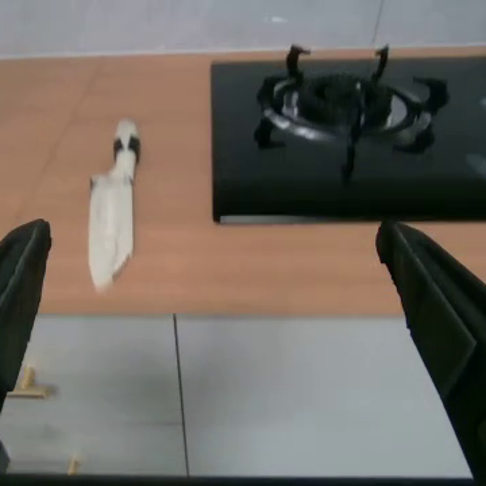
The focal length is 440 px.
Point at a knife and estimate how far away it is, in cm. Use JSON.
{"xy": [110, 249], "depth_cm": 38.2}
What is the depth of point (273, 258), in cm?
37.9
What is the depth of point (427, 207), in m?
0.423
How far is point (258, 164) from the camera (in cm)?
48.5
